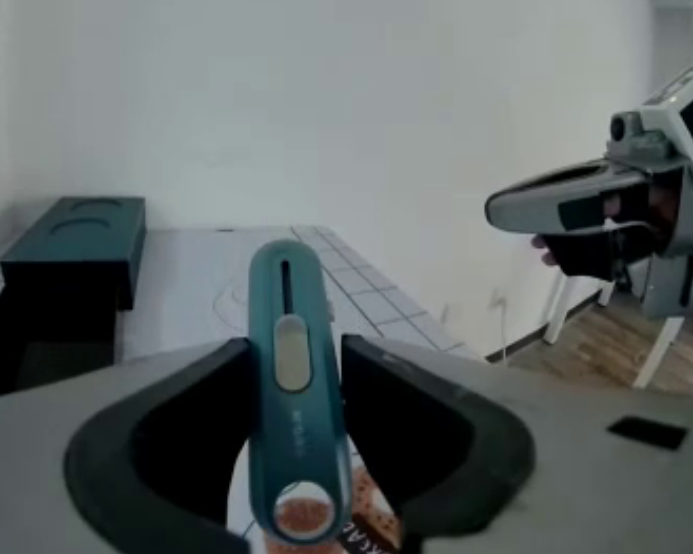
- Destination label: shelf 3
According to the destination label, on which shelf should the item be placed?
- The item should be placed on shelf 3.
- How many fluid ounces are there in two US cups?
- 16 fluid ounces.
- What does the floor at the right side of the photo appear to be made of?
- Wood or wood-look planks.
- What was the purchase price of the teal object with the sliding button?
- Cannot be determined from the photo.
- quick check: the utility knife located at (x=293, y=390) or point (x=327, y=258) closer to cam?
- the utility knife located at (x=293, y=390)
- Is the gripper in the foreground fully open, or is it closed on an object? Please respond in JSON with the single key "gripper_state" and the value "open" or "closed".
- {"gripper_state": "closed"}
